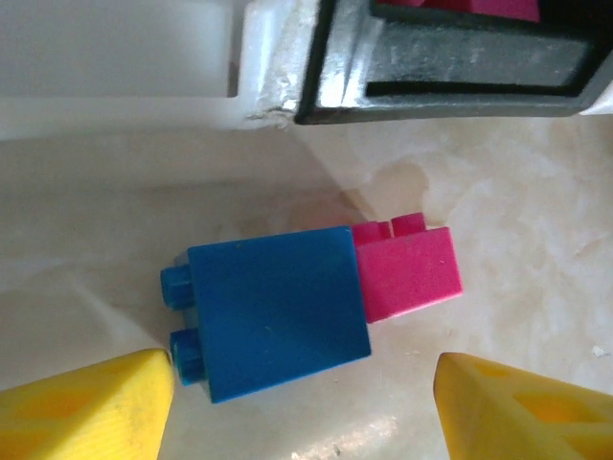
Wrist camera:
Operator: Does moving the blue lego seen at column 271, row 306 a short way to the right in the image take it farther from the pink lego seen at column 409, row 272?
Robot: no
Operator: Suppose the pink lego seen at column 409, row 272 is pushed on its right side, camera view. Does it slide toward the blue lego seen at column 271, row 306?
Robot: yes
